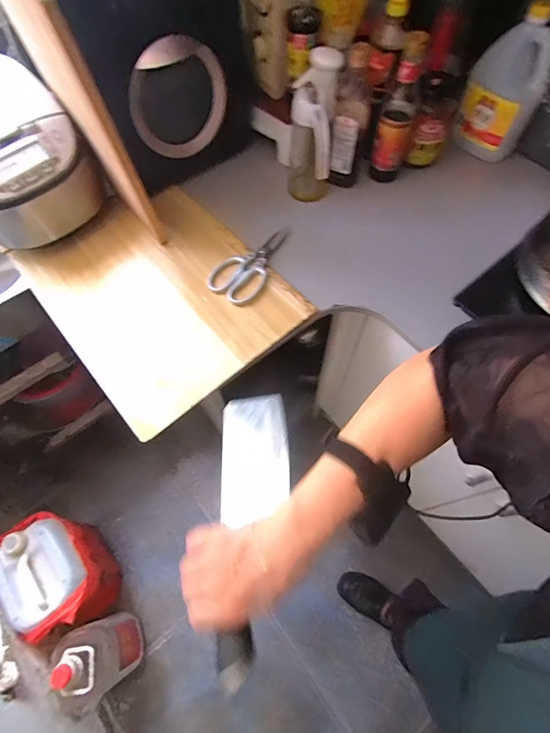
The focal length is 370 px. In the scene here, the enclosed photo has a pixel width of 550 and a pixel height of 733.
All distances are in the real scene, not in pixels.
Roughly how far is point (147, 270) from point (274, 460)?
0.475m

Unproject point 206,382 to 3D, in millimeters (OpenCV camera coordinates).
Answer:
(-115, 27, 625)

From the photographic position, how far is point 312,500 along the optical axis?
0.339 m

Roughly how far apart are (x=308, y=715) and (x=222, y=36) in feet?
5.483

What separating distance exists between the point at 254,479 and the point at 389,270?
567 mm

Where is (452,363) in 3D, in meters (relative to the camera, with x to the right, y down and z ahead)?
(0.153, -0.002, 0.321)

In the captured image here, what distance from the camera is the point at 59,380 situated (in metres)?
1.211

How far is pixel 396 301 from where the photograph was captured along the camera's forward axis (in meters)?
0.800

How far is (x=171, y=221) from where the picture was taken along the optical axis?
790mm

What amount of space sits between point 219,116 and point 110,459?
4.015 feet

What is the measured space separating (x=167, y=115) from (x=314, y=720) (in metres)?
1.568

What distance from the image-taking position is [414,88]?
0.707 m

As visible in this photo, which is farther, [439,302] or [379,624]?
[379,624]

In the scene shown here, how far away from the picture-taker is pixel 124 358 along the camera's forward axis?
64.9 centimetres

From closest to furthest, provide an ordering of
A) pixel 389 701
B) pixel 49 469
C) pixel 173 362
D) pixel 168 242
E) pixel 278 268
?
pixel 173 362 → pixel 168 242 → pixel 278 268 → pixel 389 701 → pixel 49 469

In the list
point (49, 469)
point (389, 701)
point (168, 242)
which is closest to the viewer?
point (168, 242)

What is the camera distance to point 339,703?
42.64 inches

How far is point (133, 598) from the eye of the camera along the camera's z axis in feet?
4.007

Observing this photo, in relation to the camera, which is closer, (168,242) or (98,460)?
(168,242)

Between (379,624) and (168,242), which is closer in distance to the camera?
(168,242)

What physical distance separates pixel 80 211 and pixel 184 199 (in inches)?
8.34

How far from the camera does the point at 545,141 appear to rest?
0.788 meters

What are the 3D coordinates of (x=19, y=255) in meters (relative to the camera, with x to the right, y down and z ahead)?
(-0.506, -0.219, 0.741)
